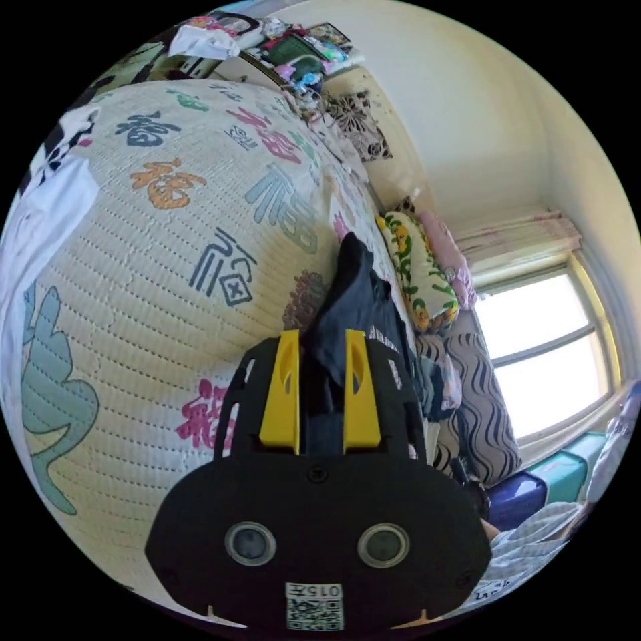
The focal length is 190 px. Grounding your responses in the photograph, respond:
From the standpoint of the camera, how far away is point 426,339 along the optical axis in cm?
111.9

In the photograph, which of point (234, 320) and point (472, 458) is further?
point (472, 458)

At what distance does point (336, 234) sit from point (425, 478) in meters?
0.380

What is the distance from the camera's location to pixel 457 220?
1.494 m

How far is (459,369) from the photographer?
95.7cm

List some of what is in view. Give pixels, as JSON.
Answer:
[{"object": "bunched ridge", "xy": [353, 314]}]

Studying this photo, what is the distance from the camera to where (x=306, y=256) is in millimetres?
237

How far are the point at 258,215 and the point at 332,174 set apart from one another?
517 mm

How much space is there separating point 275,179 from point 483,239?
6.610 feet

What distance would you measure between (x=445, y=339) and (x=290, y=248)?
126.2 centimetres

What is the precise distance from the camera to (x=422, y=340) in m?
1.121

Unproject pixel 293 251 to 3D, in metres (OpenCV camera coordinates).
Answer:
(-0.038, -0.092, 0.214)

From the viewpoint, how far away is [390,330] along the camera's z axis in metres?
0.486

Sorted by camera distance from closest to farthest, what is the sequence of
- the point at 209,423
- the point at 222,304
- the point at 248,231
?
the point at 209,423, the point at 222,304, the point at 248,231

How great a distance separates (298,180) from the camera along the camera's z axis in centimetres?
27.6

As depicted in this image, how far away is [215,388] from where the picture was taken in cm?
10.7

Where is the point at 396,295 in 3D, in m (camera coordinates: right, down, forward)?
(0.342, -0.153, 0.843)

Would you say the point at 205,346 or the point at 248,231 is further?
the point at 248,231
